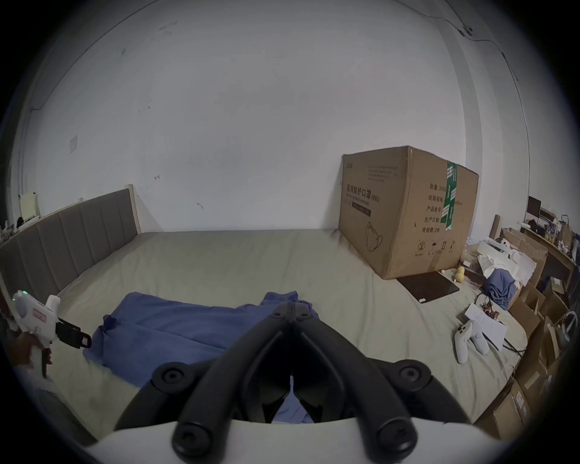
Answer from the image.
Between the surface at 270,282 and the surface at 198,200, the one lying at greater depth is the surface at 198,200.
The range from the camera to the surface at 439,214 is 50.2 cm.
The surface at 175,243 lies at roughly 86.1 cm from the camera.
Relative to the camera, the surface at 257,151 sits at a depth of 95.0 cm.
